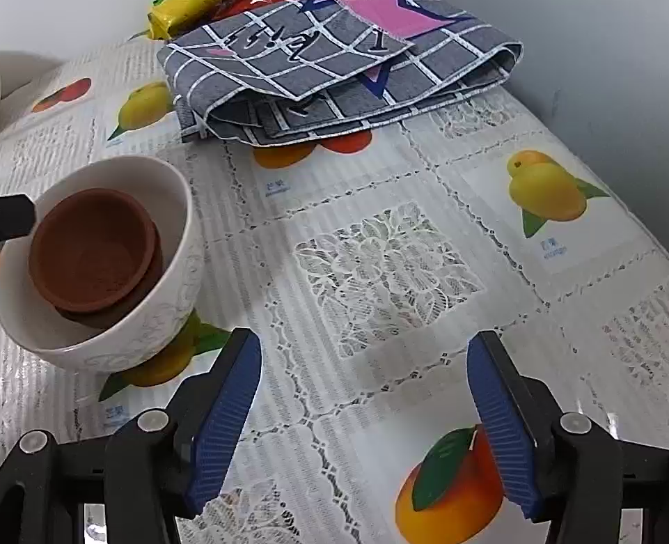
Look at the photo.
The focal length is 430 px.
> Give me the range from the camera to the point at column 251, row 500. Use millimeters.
167 millimeters from the camera.
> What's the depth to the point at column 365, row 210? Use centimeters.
Its depth is about 25.1 centimeters.
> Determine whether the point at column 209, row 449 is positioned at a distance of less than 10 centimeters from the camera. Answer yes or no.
Yes.
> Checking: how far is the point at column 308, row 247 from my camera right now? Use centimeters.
Depth: 24.1 centimeters.
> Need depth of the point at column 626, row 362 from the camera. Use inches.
Approximately 6.9 inches.
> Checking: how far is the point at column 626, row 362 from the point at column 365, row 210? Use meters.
0.169 meters
